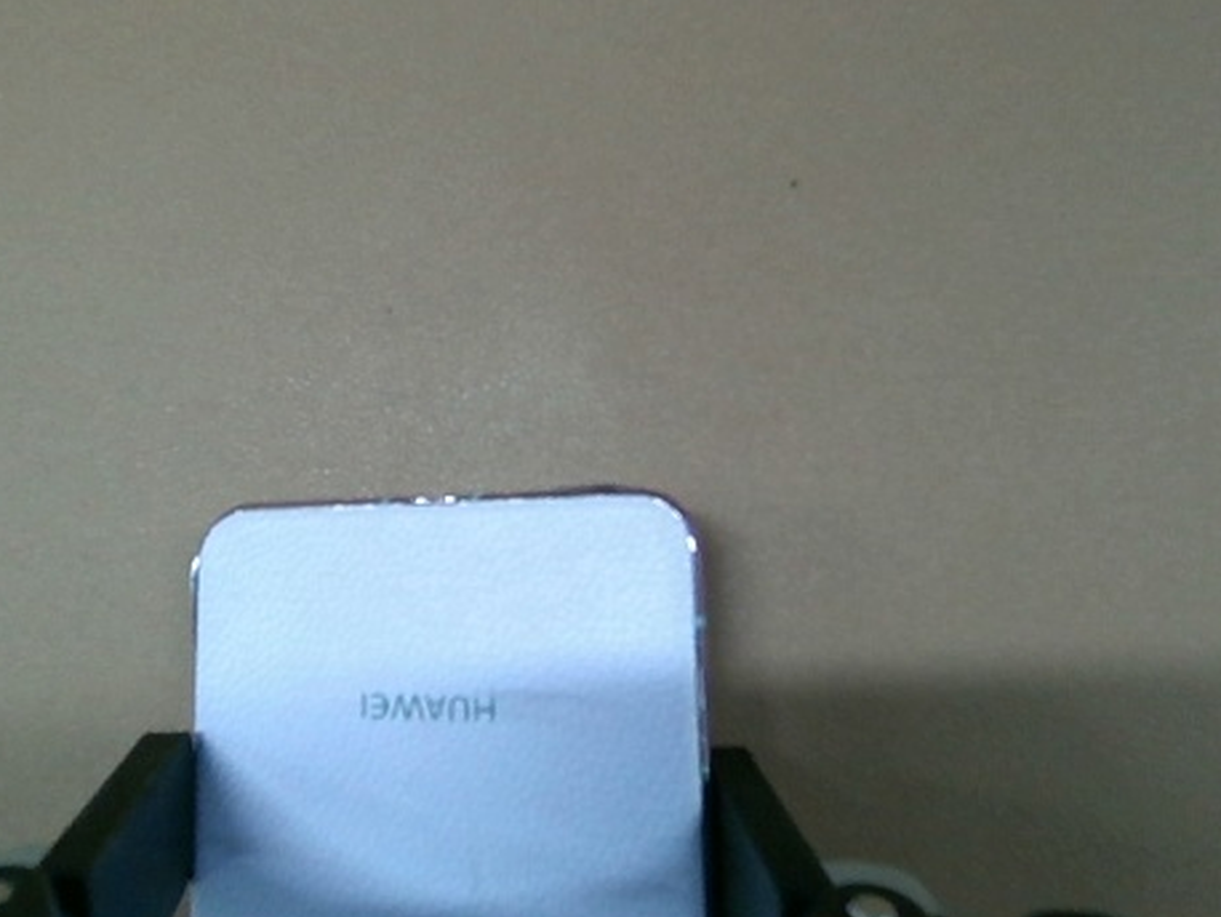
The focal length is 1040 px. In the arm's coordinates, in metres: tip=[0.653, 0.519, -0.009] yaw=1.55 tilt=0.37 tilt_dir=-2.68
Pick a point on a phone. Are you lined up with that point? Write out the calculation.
Phone: at (446, 681)
Where the gripper would land: (458, 779)
Error right in the image: about 0.005 m
Error up in the image: about 0.016 m
Image right, in the arm's axes = (cos(yaw), sin(yaw)) = (cos(1.55), sin(1.55)) = (0.021, 1.000)
Image up, in the arm's axes = (-sin(yaw), cos(yaw)) = (-1.000, 0.021)
Move = error right * image right + error up * image up = 0.005 * (0.021, 1.000) + 0.016 * (-1.000, 0.021) = (-0.016, 0.005) m
New position = tip + move = (0.653, 0.519) + (-0.016, 0.005) = (0.637, 0.524) m
Distance to move = sqrt((-0.016)^2 + 0.005^2) = 0.017 m
Lined up (within 0.02 m)? 0.017 < 0.02, so yes
